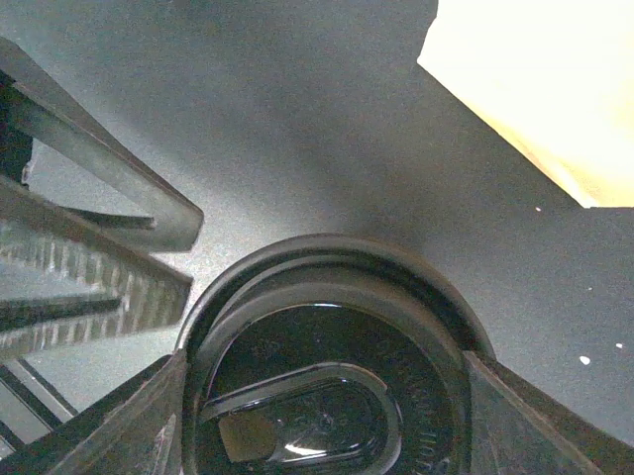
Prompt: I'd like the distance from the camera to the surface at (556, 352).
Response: 19.3 cm.

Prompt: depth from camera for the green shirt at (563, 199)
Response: No green shirt in view.

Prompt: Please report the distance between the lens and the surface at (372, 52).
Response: 19.5 cm.

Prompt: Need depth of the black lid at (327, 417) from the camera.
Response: 9.3 cm.

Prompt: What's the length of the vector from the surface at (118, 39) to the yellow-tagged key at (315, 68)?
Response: Not in frame.

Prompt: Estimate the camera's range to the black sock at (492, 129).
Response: Not in frame.

